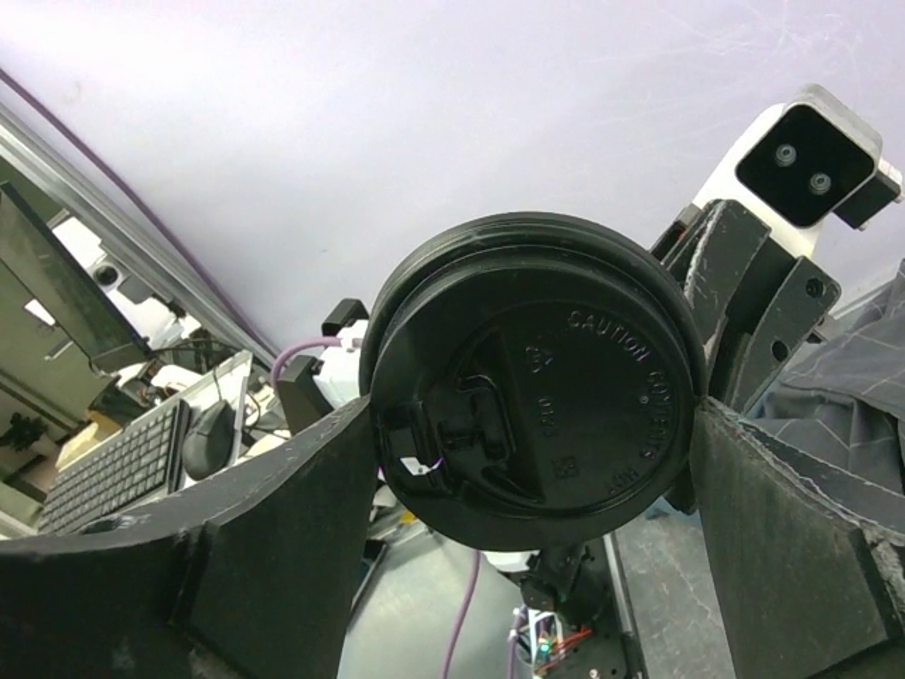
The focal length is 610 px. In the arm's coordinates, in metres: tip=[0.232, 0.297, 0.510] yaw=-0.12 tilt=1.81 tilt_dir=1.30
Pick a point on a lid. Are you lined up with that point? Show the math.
Lid: pixel (552, 354)
Going straight down, the gripper lands at: (533, 410)
Error right in the picture: about 0.012 m
Error up in the picture: about 0.000 m
Picture right, in the arm's axes = (cos(yaw), sin(yaw)) = (cos(-0.12), sin(-0.12)) = (0.993, -0.120)
Picture up, in the arm's axes = (-sin(yaw), cos(yaw)) = (0.120, 0.993)
Move = error right * picture right + error up * picture up = 0.012 * (0.993, -0.120) + 0.000 * (0.120, 0.993) = (0.012, -0.001) m
New position = tip + move = (0.232, 0.297) + (0.012, -0.001) = (0.244, 0.296) m
Distance to move = sqrt(0.012^2 + (-0.001)^2) = 0.012 m
Lined up (within 0.02 m)? 0.012 < 0.02, so yes
